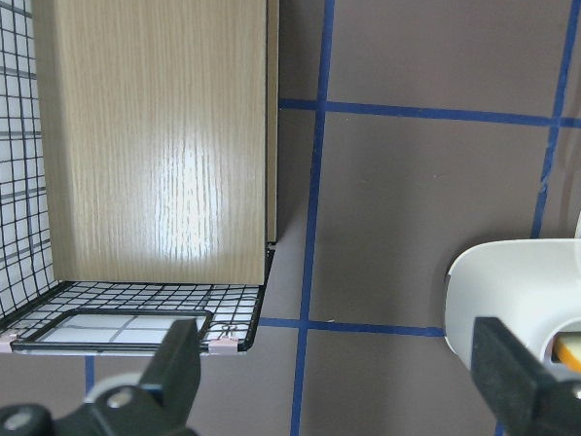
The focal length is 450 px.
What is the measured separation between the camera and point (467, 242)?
0.48 metres

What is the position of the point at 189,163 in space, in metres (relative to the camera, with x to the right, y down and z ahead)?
(-0.089, -0.049, 0.399)

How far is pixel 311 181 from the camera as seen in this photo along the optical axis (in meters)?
0.47

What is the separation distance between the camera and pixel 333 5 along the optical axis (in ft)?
1.49

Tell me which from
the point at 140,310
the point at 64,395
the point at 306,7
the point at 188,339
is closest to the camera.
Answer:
the point at 188,339

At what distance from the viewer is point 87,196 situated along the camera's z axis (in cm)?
40.3

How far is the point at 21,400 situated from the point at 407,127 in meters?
0.53

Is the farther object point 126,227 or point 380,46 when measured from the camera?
point 380,46

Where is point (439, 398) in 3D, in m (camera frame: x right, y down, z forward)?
(0.169, 0.205, 0.508)

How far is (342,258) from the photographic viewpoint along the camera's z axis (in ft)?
1.60

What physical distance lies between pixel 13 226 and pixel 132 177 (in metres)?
0.12

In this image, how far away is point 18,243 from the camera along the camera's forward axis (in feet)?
1.39

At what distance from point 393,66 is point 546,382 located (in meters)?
0.41

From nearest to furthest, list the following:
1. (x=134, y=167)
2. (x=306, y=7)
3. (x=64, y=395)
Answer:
1. (x=134, y=167)
2. (x=306, y=7)
3. (x=64, y=395)

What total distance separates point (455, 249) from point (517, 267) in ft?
0.24

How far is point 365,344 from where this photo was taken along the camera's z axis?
0.50 metres

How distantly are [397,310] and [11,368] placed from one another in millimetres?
440

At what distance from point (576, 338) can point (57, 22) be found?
51.9 cm

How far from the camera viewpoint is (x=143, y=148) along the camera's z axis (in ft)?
1.30

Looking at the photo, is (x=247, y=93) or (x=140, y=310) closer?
(x=140, y=310)

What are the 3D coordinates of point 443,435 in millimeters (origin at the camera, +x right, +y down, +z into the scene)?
(176, 251, 514)

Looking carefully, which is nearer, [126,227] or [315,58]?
[126,227]

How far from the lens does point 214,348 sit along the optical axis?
31.6 cm
